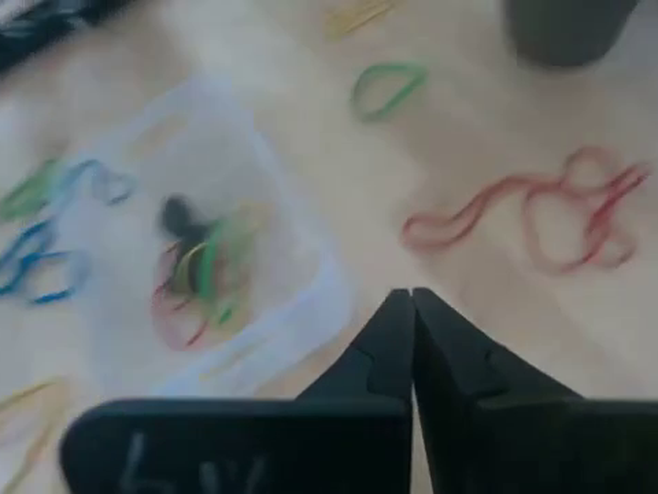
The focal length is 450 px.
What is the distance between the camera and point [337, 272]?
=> Approx. 30.4 centimeters
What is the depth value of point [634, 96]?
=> Approx. 29.5 centimeters
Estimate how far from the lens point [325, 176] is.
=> Approx. 34.8 centimeters
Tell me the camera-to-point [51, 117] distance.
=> Approx. 50.5 centimeters
